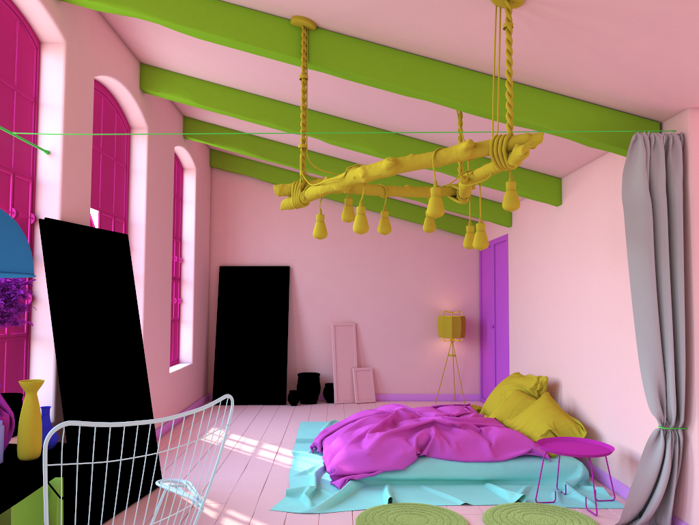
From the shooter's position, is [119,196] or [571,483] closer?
[571,483]

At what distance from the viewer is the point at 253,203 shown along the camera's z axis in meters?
10.1

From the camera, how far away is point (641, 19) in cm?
328

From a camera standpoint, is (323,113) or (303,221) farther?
(303,221)

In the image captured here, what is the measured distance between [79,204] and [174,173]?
381cm

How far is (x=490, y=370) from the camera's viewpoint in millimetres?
9418

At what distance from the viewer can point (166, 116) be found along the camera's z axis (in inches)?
293

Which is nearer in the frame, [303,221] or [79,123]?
[79,123]

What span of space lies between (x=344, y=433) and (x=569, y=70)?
3.90 meters

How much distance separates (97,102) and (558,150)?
441cm

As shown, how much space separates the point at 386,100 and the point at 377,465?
3.27 metres

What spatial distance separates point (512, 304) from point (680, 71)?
4.84m

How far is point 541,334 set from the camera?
705cm

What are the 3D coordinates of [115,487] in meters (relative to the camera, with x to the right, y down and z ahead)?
(-1.78, 1.66, 4.61)

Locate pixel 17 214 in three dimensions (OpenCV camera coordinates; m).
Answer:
(-2.35, -0.39, 4.29)

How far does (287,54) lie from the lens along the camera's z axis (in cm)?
442

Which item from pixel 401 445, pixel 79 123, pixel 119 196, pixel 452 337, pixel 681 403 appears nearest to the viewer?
pixel 681 403

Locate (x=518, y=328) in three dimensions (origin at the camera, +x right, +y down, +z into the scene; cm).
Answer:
(222, 77, 794)

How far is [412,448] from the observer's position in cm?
539

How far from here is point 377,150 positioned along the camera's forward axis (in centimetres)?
642

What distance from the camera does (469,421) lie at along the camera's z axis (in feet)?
19.9

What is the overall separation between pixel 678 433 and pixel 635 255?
4.08 ft

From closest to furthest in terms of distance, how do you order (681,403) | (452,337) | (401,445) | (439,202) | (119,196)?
1. (439,202)
2. (681,403)
3. (401,445)
4. (119,196)
5. (452,337)
